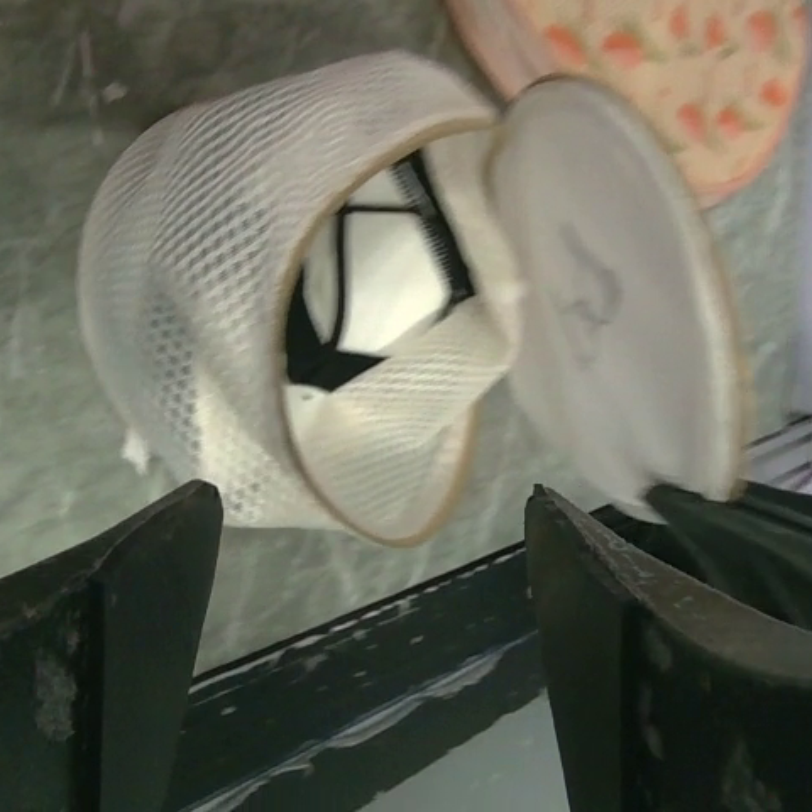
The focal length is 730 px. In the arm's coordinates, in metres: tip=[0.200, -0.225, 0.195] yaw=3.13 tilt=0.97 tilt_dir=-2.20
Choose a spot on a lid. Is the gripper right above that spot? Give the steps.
Lid: pixel (628, 373)
Spot straight below the gripper: (179, 430)
Gap right in the image ≈ 0.126 m
Gap up in the image ≈ 0.016 m
Image right, in the arm's axes = (cos(yaw), sin(yaw)) = (cos(3.13), sin(3.13)) = (-1.000, 0.012)
Image up, in the arm's axes = (-sin(yaw), cos(yaw)) = (-0.012, -1.000)
Move = gap right × image right + gap up × image up = 0.126 × (-1.000, 0.012) + 0.016 × (-0.012, -1.000) = (-0.126, -0.014) m
Goal = tip + move = (0.200, -0.225) + (-0.126, -0.014) = (0.074, -0.239) m
Distance to move = √((-0.126)² + (-0.014)²) = 0.127 m
Lined up (within 0.02 m)? 0.127 ≥ 0.02, so no
